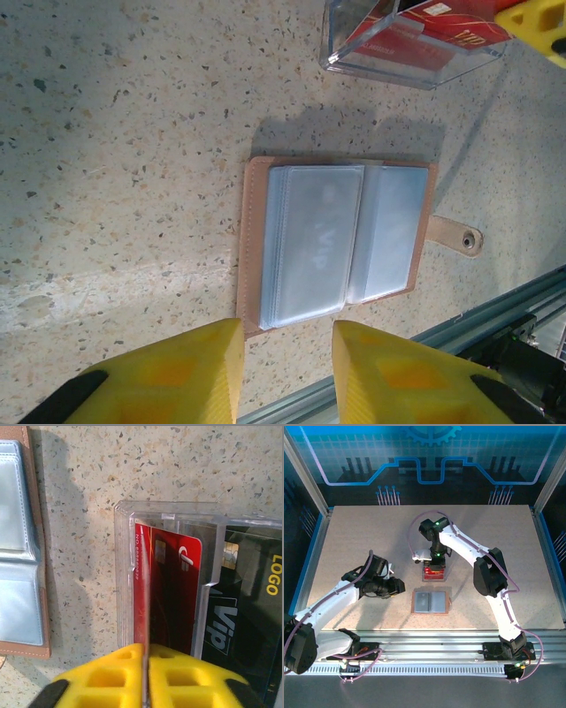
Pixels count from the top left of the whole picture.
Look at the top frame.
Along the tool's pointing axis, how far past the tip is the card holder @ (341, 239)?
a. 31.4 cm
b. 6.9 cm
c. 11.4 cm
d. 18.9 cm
c
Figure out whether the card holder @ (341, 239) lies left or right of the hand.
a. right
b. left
a
